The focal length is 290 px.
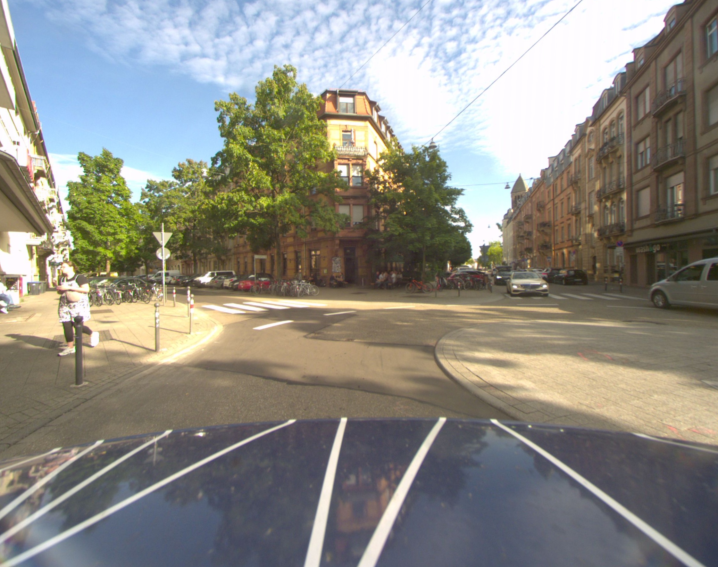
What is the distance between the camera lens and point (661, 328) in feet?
26.0

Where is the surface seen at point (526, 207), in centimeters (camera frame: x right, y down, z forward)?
(3686, -1697, 6623)

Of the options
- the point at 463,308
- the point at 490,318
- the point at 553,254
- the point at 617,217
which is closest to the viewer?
the point at 490,318

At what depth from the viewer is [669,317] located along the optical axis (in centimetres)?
945

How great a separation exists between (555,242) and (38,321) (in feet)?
175

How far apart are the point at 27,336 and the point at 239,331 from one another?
5.41 m

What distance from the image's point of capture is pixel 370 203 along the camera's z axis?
74.8 feet

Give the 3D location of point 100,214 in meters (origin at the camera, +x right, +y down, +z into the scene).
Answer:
(-21.43, -5.72, 22.76)

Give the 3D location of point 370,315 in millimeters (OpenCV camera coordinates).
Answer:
(339, 1132, 10696)

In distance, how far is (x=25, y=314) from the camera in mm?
11263

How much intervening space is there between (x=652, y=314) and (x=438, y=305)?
275 inches

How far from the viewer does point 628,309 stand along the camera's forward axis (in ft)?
37.0

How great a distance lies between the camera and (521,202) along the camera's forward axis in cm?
7264

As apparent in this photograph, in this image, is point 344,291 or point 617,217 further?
point 617,217

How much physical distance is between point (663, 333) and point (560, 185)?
140 feet

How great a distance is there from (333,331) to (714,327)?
9723mm

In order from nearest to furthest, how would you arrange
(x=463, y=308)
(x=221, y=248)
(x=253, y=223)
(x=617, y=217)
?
(x=463, y=308) → (x=253, y=223) → (x=617, y=217) → (x=221, y=248)

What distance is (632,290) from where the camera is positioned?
19.5 m

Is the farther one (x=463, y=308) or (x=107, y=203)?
(x=107, y=203)

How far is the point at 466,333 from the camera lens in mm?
7072

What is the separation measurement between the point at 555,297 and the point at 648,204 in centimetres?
1279

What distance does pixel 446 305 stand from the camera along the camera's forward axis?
13.6 metres

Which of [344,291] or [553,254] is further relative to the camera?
[553,254]
